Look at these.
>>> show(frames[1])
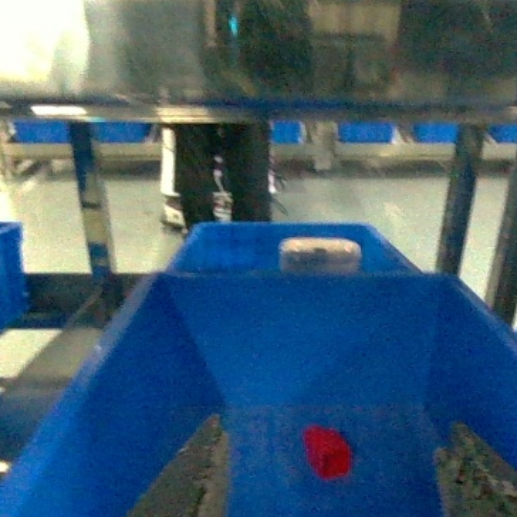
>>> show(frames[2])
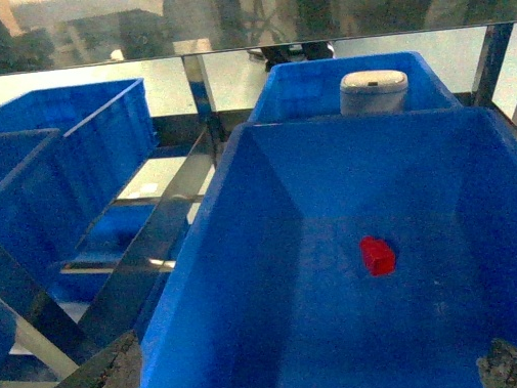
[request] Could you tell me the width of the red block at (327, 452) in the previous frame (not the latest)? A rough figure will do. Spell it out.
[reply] Five centimetres.
